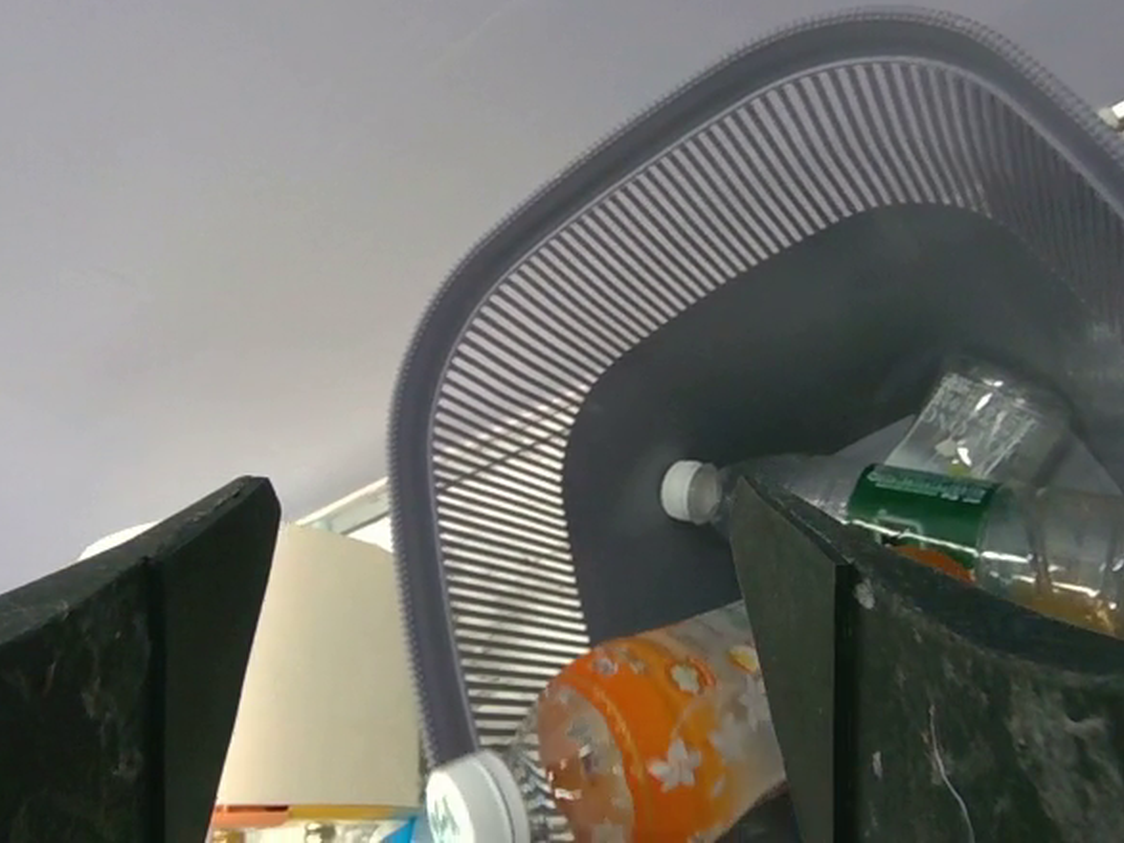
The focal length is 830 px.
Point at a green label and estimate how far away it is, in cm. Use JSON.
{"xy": [921, 508], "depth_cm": 35.1}
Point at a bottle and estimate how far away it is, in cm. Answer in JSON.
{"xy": [1075, 554], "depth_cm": 31.5}
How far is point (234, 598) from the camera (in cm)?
12.9
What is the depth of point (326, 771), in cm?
48.4
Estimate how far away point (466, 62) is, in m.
0.401
